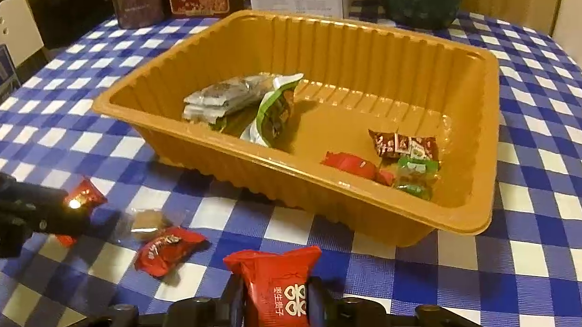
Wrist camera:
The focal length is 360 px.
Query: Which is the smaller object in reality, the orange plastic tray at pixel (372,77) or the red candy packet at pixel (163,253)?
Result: the red candy packet
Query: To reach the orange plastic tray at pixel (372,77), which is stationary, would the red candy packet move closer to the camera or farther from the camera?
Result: farther
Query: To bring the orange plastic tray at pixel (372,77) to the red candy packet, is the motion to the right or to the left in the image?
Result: left
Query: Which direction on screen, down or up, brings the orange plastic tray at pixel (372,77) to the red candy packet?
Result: down
